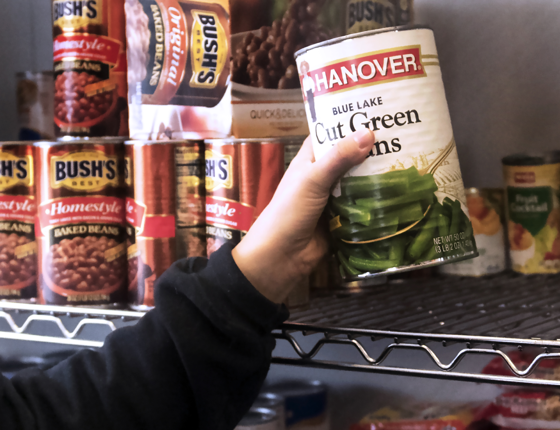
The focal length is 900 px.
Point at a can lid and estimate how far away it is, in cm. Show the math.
Pixel: (358, 35)
Opposite edges: (293, 54), (428, 26)
Size in the image = √((428 - 293)² + (54 - 26)²) = 138 px
Real size ≈ 9.9 cm
Depth = focal length × real size / size in the image = 900 × 9.9 / 138 = 64.6 cm
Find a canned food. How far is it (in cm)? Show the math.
Pixel: (401, 155)
Opposite edges: (363, 35), (414, 267)
Size in the image = √((414 - 363)² + (267 - 35)²) = 238 px
Real size ≈ 17.3 cm
Depth = focal length × real size / size in the image = 900 × 17.3 / 238 = 65.4 cm
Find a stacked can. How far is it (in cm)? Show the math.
Pixel: (148, 216)
Opposite edges: (145, 308), (151, 140)
Size in the image = √((151 - 145)² + (308 - 140)²) = 168 px
Real size ≈ 15.0 cm
Depth = focal length × real size / size in the image = 900 × 15.0 / 168 = 80.4 cm
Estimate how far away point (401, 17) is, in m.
0.885
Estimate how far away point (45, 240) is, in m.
0.826
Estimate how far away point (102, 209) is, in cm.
82.5
